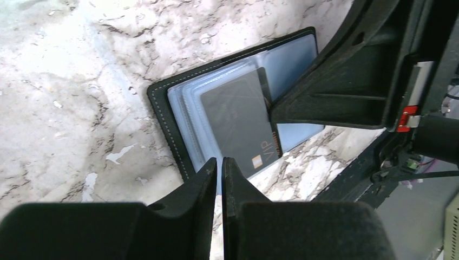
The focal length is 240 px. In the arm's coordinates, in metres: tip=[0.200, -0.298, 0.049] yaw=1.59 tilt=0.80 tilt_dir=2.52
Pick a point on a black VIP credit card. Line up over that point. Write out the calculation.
Black VIP credit card: at (235, 102)
Spot straight below the gripper: (202, 150)
Offset right in the image ~ 0.027 m
Offset up in the image ~ 0.033 m
Image right, in the arm's axes = (cos(yaw), sin(yaw)) = (cos(1.59), sin(1.59)) = (-0.019, 1.000)
Image up, in the arm's axes = (-sin(yaw), cos(yaw)) = (-1.000, -0.019)
Move = offset right * image right + offset up * image up = 0.027 * (-0.019, 1.000) + 0.033 * (-1.000, -0.019) = (-0.034, 0.026) m
Target = tip + move = (0.200, -0.298) + (-0.034, 0.026) = (0.166, -0.272) m
Length of the move = sqrt((-0.034)**2 + 0.026**2) = 0.043 m
Lined up before the move (within 0.02 m)? 0.043 >= 0.02, so no
